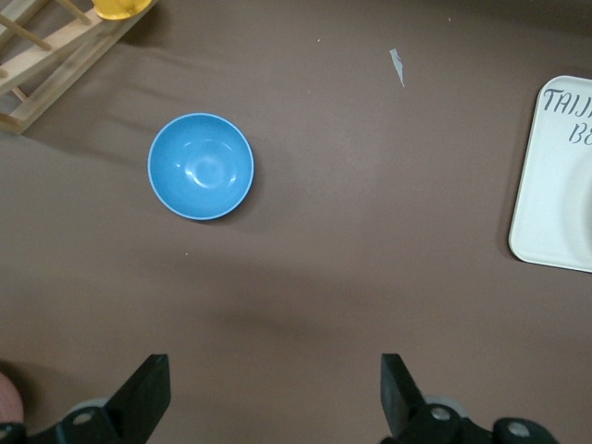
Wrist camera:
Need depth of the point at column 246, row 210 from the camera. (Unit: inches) 20.0 inches.
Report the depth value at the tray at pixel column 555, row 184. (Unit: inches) 20.2 inches.
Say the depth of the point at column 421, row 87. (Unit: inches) 19.7 inches.
